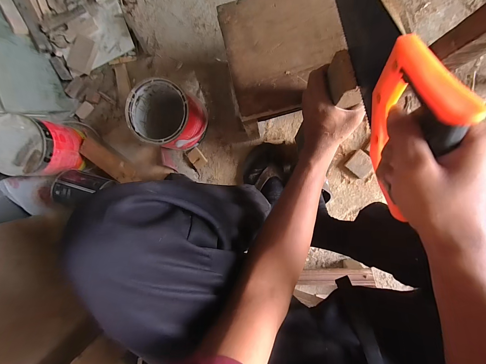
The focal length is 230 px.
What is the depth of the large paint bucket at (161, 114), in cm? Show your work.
Edge pixels: (124, 113), (207, 114)
True size ≈ 21.5 cm
Apparent size = √((207 − 124)² + (114 − 113)²) = 83 px
Distance from the camera = focal length × true size ÷ apparent size = 230 × 21.5 ÷ 83 = 59.6 cm
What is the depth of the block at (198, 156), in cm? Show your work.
Edge pixels: (190, 150), (203, 166)
True size ≈ 6.1 cm
Apparent size = √((203 − 190)² + (166 − 150)²) = 21 px
Distance from the camera = focal length × true size ÷ apparent size = 230 × 6.1 ÷ 21 = 66.8 cm
